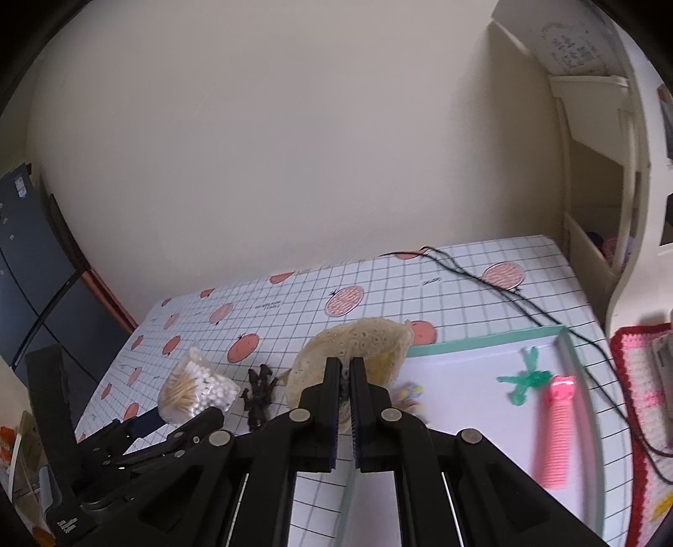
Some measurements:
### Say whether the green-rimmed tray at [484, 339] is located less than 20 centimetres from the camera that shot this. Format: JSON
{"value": false}

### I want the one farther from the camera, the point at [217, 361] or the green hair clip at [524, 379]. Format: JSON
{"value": "point at [217, 361]"}

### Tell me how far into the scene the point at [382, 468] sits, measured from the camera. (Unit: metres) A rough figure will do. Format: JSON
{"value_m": 0.07}

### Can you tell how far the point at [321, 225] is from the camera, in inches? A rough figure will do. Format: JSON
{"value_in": 22}

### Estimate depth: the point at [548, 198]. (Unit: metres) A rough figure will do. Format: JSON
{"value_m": 0.36}

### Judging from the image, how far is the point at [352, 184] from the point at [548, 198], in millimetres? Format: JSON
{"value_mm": 399}

